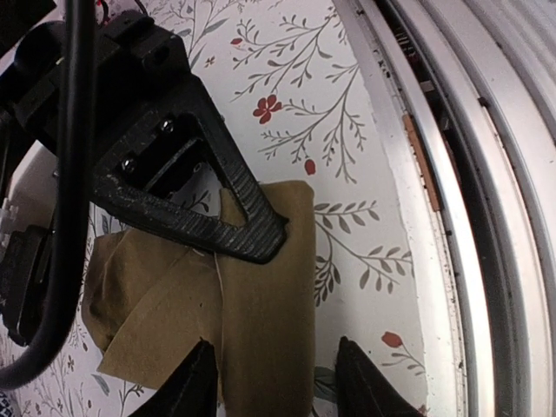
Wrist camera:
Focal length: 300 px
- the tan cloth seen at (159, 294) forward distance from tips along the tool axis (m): 0.046
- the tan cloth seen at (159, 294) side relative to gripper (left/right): left
